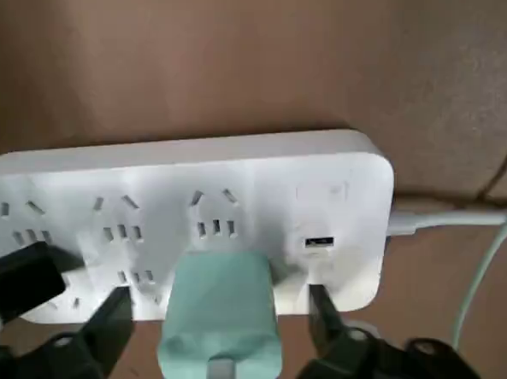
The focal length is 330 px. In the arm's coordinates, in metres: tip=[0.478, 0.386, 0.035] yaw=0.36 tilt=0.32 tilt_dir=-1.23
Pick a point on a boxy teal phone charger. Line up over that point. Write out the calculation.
Boxy teal phone charger: at (218, 314)
Where the gripper would land: (226, 251)
Offset right in the picture ≈ 0.000 m
Offset up in the picture ≈ 0.021 m (measured parallel to the ground, though from here the point appears below the landing spot)
Picture right, in the arm's axes = (cos(yaw), sin(yaw)) = (cos(0.36), sin(0.36)) = (0.936, 0.352)
Picture up, in the arm's axes = (-sin(yaw), cos(yaw)) = (-0.352, 0.936)
Move = offset right × picture right + offset up × picture up = 0.000 × (0.936, 0.352) + 0.021 × (-0.352, 0.936) = (-0.007, 0.020) m
New position = tip + move = (0.478, 0.386) + (-0.007, 0.020) = (0.471, 0.406) m
Distance to move = √((-0.007)² + 0.020²) = 0.021 m
Lined up to begin with (within 0.02 m)? 0.021 ≥ 0.02, so no
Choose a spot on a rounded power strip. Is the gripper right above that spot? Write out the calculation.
Rounded power strip: at (179, 216)
Where the gripper would land: (226, 251)
Offset right in the picture ≈ -0.016 m
Offset up in the picture ≈ 0.041 m
Picture right, in the arm's axes = (cos(yaw), sin(yaw)) = (cos(0.36), sin(0.36)) = (0.936, 0.352)
Picture up, in the arm's axes = (-sin(yaw), cos(yaw)) = (-0.352, 0.936)
Move = offset right × picture right + offset up × picture up = -0.016 × (0.936, 0.352) + 0.041 × (-0.352, 0.936) = (-0.029, 0.033) m
New position = tip + move = (0.478, 0.386) + (-0.029, 0.033) = (0.449, 0.419) m
Distance to move = √((-0.029)² + 0.033²) = 0.044 m
Lined up (within 0.02 m)? 0.044 ≥ 0.02, so no
